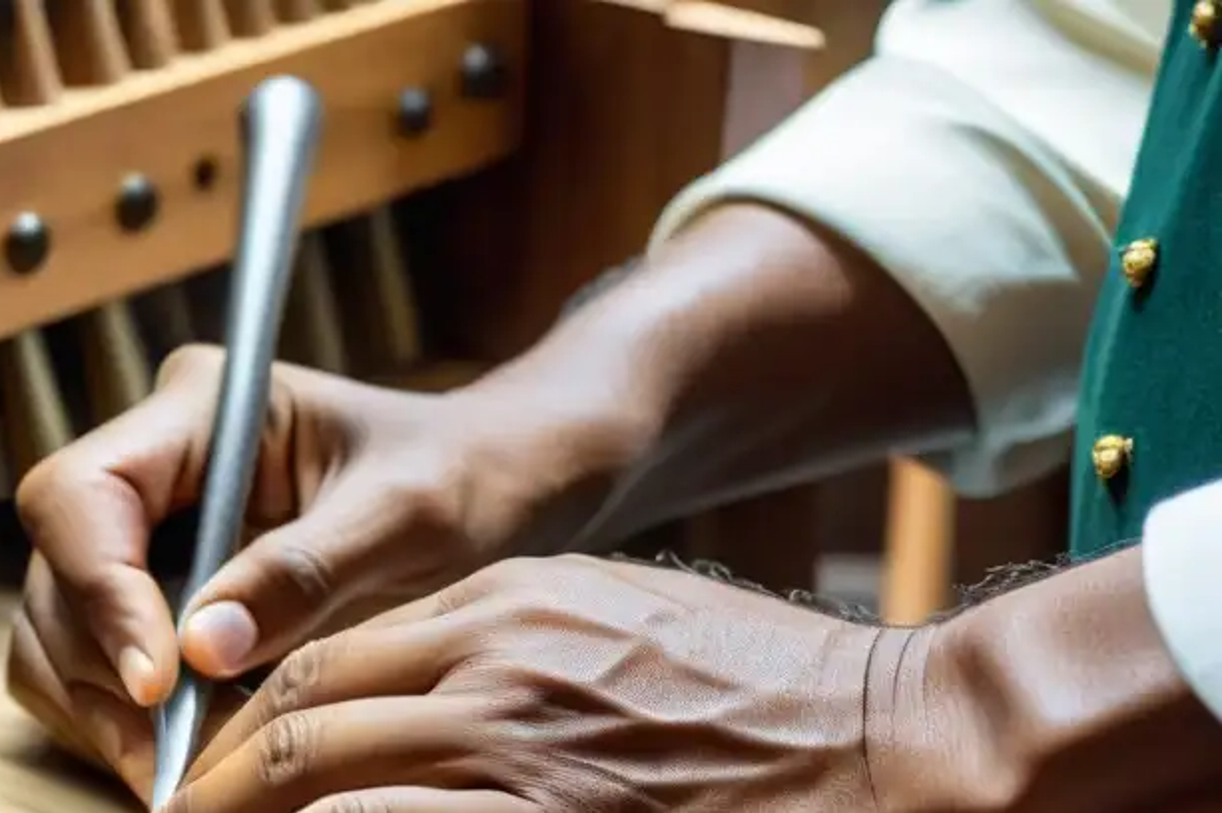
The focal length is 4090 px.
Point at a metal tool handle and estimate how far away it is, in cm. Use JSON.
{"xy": [246, 369], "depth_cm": 99.5}
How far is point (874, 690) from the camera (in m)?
0.875
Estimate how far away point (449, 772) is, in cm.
87.1
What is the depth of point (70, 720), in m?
0.949
